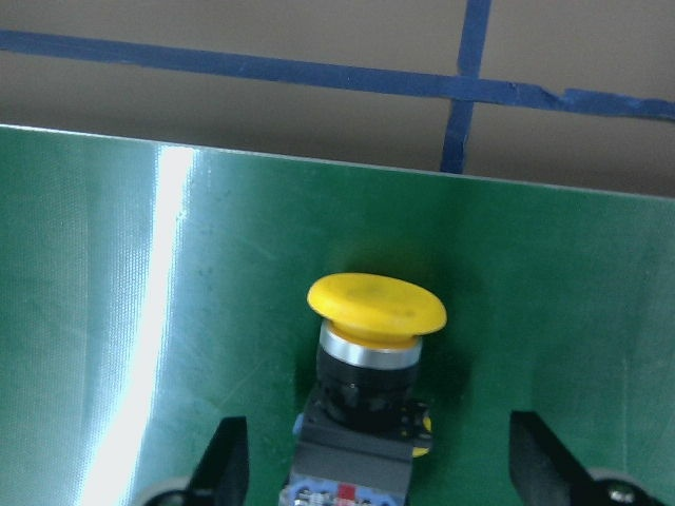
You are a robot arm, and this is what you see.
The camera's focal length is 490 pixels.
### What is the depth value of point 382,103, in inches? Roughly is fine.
9

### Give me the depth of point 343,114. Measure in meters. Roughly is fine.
0.22

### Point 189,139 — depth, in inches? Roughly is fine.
9

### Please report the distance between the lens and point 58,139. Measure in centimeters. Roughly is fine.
16

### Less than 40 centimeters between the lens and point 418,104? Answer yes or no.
Yes

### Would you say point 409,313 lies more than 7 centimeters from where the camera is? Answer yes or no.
Yes

